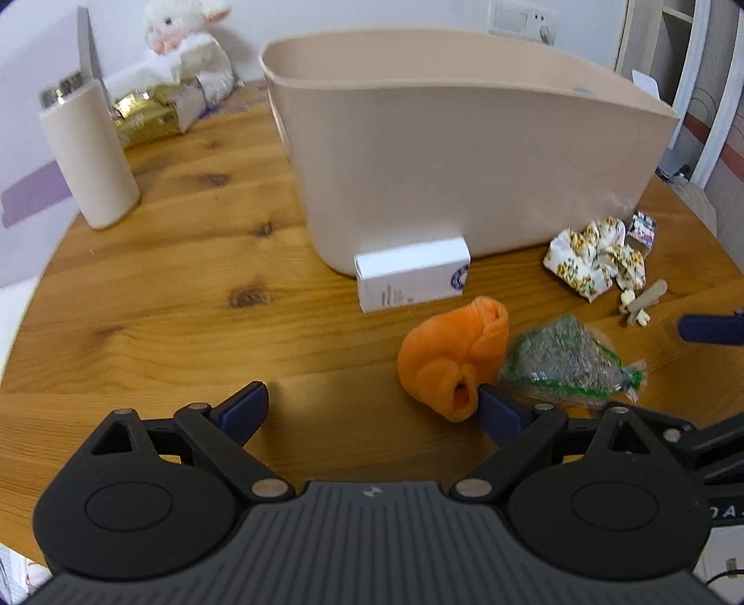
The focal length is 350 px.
How far back from the lens is the beige bin, in centimetres? Leave out the unit. Answer: 12.4
what length is the white box seen at [424, 272]
(Unit: centimetres) Leave out the unit. Answer: 6.0
So how far away from us is the white box seen at [424, 272] in this picture, in centimetres? Leave out the unit. Answer: 17.5
the depth at the soft orange cloth, in centimetres? Leave out the unit. Answer: 14.4
